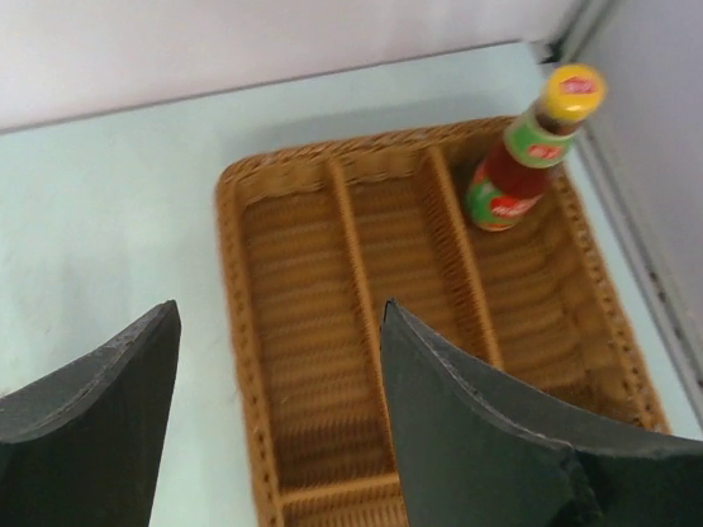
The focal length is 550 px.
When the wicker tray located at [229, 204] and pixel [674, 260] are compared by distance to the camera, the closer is the wicker tray located at [229, 204].
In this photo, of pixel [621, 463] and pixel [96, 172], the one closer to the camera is pixel [621, 463].
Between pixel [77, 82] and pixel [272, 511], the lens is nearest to pixel [272, 511].
